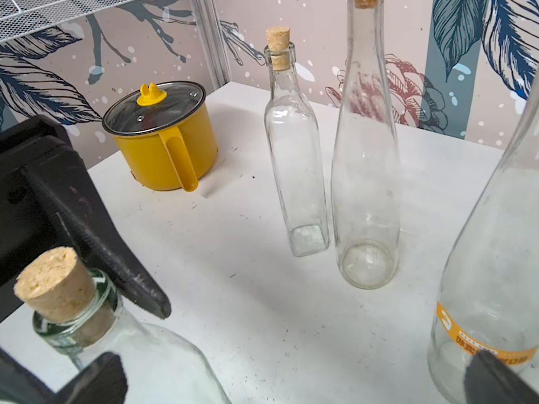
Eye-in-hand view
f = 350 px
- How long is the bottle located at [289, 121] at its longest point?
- It measures roughly 27.3 cm.
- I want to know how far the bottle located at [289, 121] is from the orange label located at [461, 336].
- That's roughly 23.2 cm.
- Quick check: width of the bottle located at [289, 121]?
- Roughly 5.4 cm.
